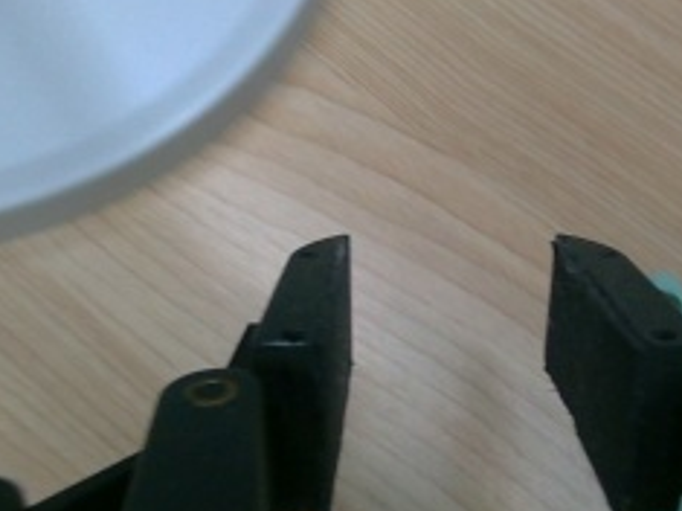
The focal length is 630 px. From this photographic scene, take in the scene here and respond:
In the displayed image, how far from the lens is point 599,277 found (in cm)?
8.4

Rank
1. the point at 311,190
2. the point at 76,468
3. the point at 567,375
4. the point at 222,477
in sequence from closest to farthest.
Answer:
1. the point at 222,477
2. the point at 567,375
3. the point at 76,468
4. the point at 311,190

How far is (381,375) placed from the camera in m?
0.140

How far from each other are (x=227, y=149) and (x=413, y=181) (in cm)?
4.8

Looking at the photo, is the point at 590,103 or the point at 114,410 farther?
the point at 590,103

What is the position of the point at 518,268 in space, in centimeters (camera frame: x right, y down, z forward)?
(4.3, 0.3, 14.8)

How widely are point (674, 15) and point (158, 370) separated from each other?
0.555 feet

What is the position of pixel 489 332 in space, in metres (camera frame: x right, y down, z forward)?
(0.034, 0.018, 0.142)

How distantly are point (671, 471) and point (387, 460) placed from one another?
7.0 cm

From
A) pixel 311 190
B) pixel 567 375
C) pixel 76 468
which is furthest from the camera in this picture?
pixel 311 190

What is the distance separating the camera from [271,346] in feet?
0.246

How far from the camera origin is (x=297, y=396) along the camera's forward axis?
7.6cm

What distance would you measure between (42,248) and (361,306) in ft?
0.252

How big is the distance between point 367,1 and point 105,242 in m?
0.097

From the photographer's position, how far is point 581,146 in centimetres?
15.9

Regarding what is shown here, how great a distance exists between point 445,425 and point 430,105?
82 mm

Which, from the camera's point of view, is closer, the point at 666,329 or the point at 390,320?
the point at 666,329

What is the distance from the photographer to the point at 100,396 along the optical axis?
5.58 inches

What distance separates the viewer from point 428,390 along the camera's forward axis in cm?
13.8

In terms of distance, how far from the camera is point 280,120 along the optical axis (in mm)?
165

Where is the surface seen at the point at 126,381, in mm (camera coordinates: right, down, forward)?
(-46, 28, 143)

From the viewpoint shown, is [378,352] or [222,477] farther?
[378,352]

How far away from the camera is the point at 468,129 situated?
0.162m
